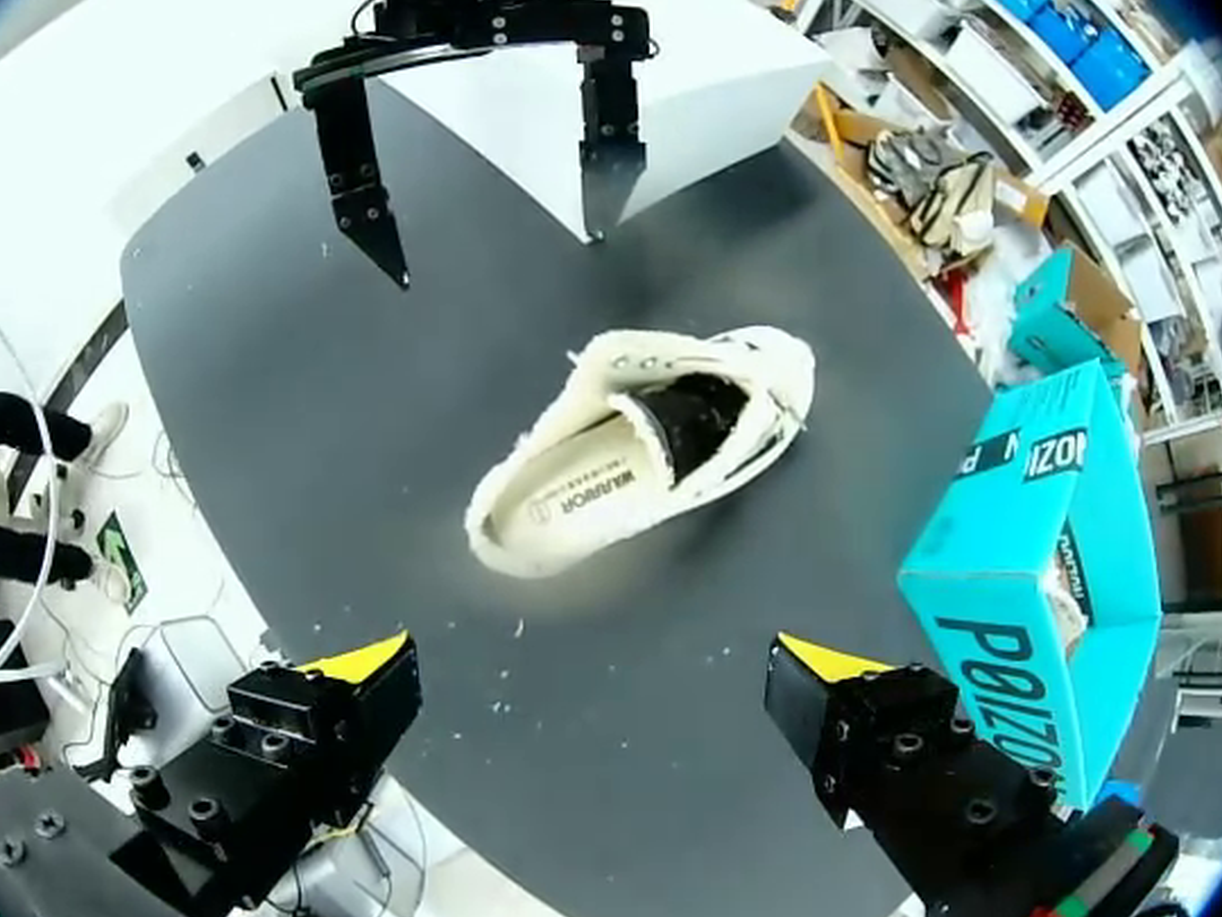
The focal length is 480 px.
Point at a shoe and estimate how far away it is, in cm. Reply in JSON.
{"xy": [664, 422], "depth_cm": 25.1}
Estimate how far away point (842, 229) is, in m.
0.407
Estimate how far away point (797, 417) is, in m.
0.305
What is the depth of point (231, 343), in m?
0.300
